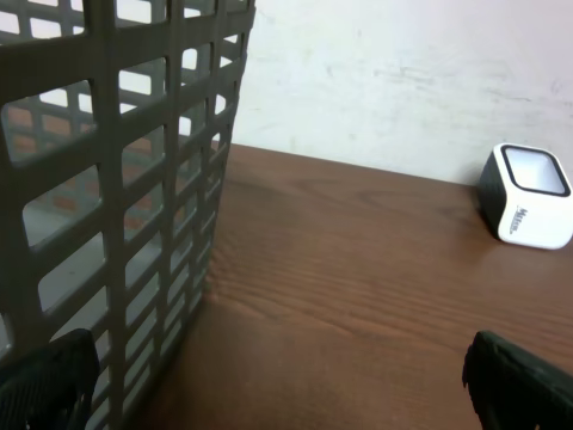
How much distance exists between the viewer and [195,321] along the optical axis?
306mm

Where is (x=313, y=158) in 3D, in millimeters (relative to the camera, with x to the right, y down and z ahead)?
(41, -88, 605)

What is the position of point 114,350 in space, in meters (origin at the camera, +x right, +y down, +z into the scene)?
(-0.073, 0.057, 0.161)

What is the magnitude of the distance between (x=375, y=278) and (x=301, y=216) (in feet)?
0.394

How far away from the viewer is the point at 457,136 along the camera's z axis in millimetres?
567

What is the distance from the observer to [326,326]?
0.322 meters

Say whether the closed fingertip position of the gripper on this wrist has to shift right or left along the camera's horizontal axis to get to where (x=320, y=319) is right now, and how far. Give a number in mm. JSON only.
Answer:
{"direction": "right", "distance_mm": 32}

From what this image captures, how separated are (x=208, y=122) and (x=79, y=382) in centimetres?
13.4

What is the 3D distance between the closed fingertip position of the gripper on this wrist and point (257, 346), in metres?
0.211

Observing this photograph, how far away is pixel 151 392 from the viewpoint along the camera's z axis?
25.1 cm

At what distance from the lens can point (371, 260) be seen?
15.96 inches

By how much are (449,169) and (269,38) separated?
0.326 m

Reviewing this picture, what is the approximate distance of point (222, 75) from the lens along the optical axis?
188 millimetres

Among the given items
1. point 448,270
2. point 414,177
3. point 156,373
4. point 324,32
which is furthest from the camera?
point 414,177

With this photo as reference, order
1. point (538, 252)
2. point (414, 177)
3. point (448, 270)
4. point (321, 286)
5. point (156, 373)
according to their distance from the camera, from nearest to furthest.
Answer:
1. point (156, 373)
2. point (321, 286)
3. point (448, 270)
4. point (538, 252)
5. point (414, 177)

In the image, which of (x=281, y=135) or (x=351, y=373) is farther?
(x=281, y=135)

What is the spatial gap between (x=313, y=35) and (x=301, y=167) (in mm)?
180

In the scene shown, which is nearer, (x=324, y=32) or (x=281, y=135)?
(x=324, y=32)

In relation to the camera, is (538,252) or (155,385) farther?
(538,252)

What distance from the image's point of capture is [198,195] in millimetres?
217

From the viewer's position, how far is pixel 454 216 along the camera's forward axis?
0.510 meters

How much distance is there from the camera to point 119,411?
0.195 m

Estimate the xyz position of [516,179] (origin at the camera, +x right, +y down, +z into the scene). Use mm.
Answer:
(275, -42, 467)

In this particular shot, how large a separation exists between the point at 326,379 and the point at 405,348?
0.251 feet

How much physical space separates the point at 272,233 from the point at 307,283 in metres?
0.082

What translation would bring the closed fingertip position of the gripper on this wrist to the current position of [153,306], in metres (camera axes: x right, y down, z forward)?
(-0.067, 0.014, 0.106)

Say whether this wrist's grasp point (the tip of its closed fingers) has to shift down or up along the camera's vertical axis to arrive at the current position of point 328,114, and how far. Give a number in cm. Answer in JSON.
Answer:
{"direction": "up", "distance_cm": 18.3}
